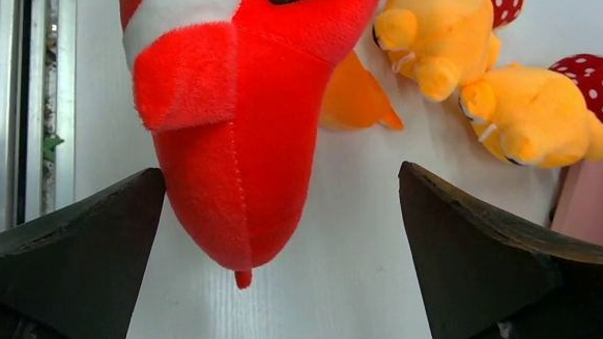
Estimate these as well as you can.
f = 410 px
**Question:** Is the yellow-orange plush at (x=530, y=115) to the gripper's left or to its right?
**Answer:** right

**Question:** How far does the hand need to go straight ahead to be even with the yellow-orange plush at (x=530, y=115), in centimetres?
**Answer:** 14.3 cm

